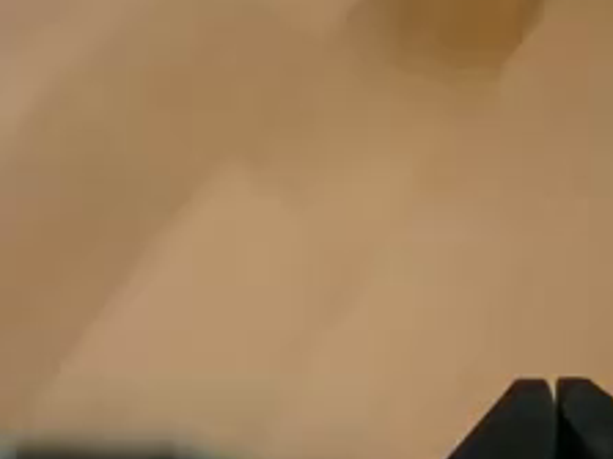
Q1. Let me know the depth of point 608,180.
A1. 25.0 cm

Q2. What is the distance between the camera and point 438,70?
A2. 26.1 cm

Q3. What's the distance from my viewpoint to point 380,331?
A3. 23.1 cm

